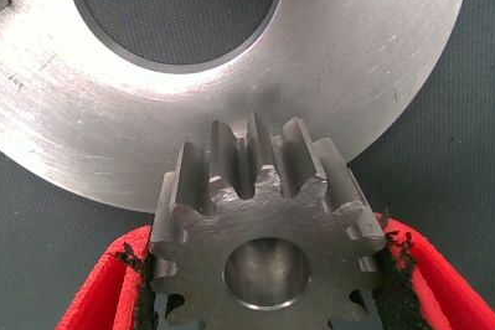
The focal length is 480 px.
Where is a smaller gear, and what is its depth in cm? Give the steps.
Position in the image: (267, 231)
Edge pixels: (155, 290), (359, 188)
Apparent size = sqrt((359 - 155)**2 + (290 - 188)**2) = 228 px
Actual size ~ 3.9 cm
Depth = focal length * actual size / apparent size = 480 * 3.9 / 228 = 8.2 cm
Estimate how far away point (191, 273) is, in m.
0.08
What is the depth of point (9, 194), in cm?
14.3
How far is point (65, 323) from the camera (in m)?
0.07
